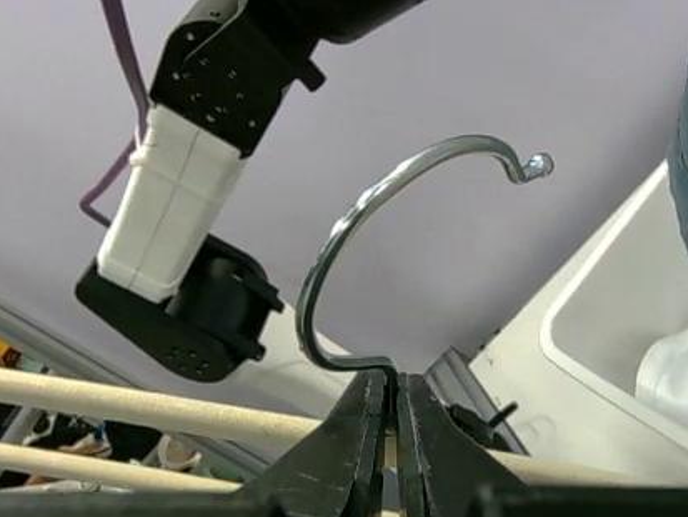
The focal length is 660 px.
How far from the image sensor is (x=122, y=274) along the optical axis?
45.2 centimetres

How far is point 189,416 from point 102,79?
594 mm

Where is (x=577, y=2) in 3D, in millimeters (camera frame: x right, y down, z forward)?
(279, -305, 775)

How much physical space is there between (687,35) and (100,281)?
0.763 m

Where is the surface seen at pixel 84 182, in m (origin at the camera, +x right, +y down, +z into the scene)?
(-0.267, -0.078, 0.701)

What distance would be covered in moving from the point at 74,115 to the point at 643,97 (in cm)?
68.0

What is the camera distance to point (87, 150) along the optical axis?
27.20 inches

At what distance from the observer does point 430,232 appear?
2.777 ft

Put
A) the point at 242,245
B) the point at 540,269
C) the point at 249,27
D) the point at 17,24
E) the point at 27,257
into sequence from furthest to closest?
the point at 540,269 → the point at 242,245 → the point at 27,257 → the point at 17,24 → the point at 249,27

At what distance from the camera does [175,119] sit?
1.103ft

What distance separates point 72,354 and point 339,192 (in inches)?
13.81

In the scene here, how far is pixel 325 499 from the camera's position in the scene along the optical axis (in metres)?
0.073

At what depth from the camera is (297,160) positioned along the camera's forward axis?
0.775 m

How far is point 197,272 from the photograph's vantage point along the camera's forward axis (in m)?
0.496

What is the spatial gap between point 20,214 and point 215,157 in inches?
17.18

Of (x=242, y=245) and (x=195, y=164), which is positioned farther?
(x=242, y=245)

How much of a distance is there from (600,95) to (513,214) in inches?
7.26

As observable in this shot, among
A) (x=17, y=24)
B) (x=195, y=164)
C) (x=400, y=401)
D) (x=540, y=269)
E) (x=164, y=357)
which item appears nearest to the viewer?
(x=400, y=401)

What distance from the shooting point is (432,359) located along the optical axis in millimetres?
918

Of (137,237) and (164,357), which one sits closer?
(137,237)

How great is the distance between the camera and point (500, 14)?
763 millimetres

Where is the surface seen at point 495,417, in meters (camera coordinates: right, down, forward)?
(0.172, 0.181, 0.728)
